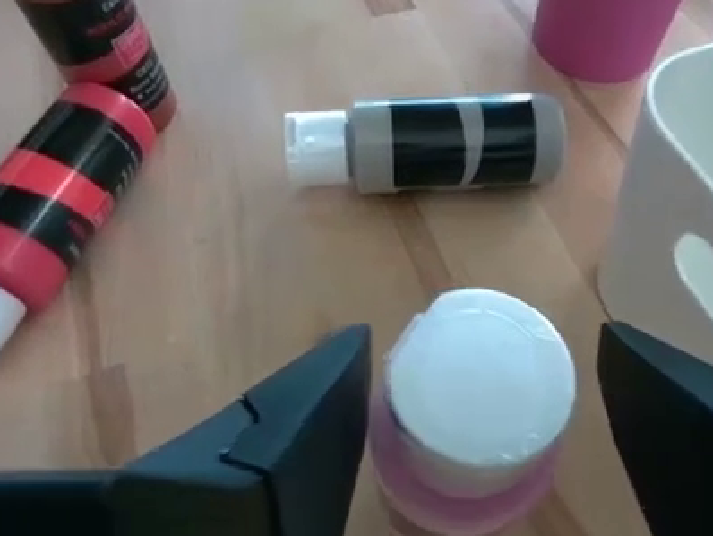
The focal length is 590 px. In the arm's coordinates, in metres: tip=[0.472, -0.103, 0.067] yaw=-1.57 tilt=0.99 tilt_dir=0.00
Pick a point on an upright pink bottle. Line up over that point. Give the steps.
Upright pink bottle: pixel (468, 418)
Going straight down, the gripper lands at: (499, 352)
Offset right in the picture: about -0.007 m
Offset up in the picture: about -0.020 m
Picture right, in the arm's axes = (cos(yaw), sin(yaw)) = (cos(-1.57), sin(-1.57)) = (0.001, -1.000)
Picture up, in the arm's axes = (-sin(yaw), cos(yaw)) = (1.000, 0.001)
Move = offset right * picture right + offset up * picture up = -0.007 * (0.001, -1.000) + (-0.020) * (1.000, 0.001) = (-0.020, 0.007) m
New position = tip + move = (0.472, -0.103) + (-0.020, 0.007) = (0.452, -0.096) m
Distance to move = sqrt((-0.020)^2 + 0.007^2) = 0.021 m
Lined up before the move (within 0.02 m)? 0.021 >= 0.02, so no
